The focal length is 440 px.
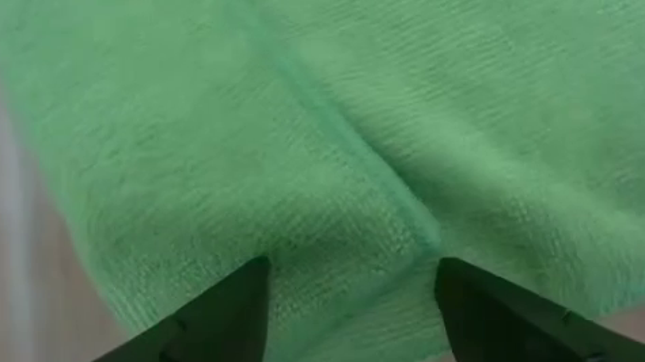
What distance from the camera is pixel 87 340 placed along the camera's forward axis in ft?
0.400

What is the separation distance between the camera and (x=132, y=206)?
122 mm

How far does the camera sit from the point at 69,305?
0.406 feet

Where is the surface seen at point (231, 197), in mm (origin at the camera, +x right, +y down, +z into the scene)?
(-24, 4, 118)

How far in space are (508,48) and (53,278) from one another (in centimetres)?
14.2

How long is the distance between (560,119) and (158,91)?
0.356 feet

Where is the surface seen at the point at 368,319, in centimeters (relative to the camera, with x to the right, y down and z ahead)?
(1.2, 3.6, 11.3)

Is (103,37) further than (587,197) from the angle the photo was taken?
Yes

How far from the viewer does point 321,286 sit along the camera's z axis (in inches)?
4.46

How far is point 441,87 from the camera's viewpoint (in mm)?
118

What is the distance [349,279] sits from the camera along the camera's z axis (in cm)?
11.3

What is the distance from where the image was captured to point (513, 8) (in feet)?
0.388

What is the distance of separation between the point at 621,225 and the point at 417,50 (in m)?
0.067

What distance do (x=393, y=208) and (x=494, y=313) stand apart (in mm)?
38

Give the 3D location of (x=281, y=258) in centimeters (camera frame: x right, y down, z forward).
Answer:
(-1.1, 2.0, 11.5)

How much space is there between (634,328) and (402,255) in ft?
0.190

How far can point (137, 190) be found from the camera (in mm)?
122

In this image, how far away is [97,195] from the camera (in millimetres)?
124

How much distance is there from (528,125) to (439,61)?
28 millimetres
